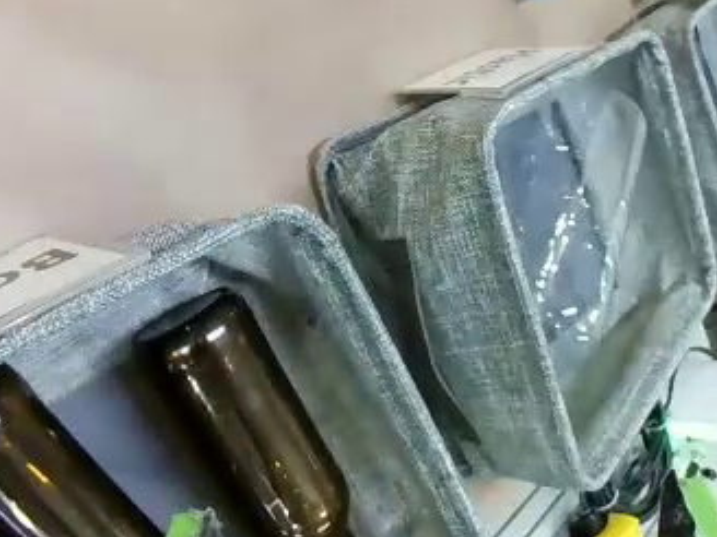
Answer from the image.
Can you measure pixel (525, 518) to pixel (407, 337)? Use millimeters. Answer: roughly 400mm
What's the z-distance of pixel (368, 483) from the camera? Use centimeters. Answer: I'd say 39.0cm.
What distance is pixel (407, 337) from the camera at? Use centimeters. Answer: Close to 42.2cm.
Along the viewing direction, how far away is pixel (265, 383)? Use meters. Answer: Somewhere near 0.335m.
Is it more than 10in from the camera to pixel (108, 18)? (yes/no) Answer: yes
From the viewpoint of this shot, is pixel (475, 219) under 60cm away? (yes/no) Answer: yes
